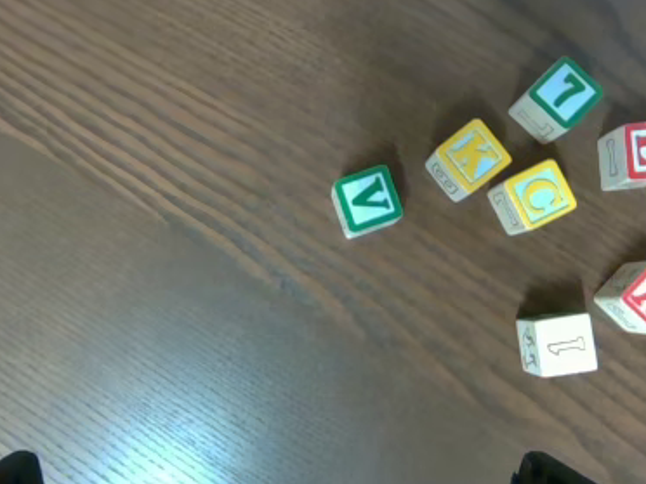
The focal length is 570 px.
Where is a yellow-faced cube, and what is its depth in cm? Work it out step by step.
Position in the image: (468, 162)
Opposite edges: (440, 183), (495, 138)
Apparent span = √((495 − 440)² + (183 − 138)²) = 71 px
Actual span ≈ 3.6 cm
Distance = focal length × actual span ÷ apparent span = 570 × 3.6 ÷ 71 = 28.9 cm
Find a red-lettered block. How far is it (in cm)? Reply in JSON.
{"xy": [645, 295], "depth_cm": 29.3}
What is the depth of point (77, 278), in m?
0.342
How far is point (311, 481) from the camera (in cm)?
33.1
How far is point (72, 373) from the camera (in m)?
0.341
